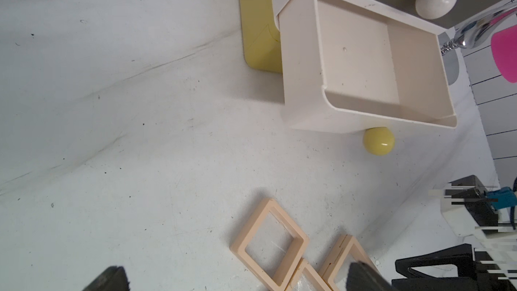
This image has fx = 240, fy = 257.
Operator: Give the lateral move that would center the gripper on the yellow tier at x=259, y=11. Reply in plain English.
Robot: Something like 3.5 cm to the right.
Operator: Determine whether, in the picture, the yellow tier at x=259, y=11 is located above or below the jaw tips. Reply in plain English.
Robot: In the picture, the yellow tier at x=259, y=11 is above the jaw tips.
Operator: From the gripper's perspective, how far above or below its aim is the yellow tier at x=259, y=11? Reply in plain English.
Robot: Offset is 8.0 cm up.
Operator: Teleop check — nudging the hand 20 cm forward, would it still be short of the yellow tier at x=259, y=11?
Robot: yes
